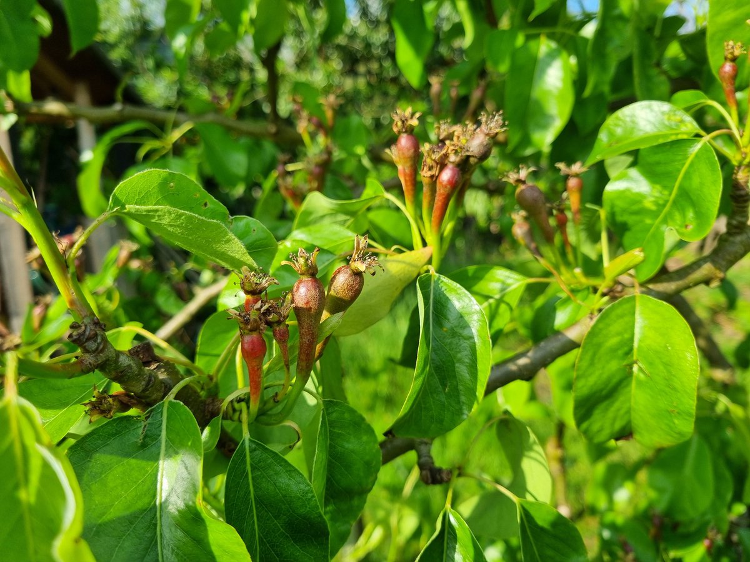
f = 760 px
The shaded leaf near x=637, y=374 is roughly 4cm across.
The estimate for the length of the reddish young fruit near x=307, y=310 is 4cm.
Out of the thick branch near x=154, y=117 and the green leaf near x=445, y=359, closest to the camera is the green leaf.
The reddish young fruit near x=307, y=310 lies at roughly 22cm from the camera.
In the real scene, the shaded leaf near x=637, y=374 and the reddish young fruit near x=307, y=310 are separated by 13cm, point to point.
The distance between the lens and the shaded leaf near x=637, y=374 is 27cm.
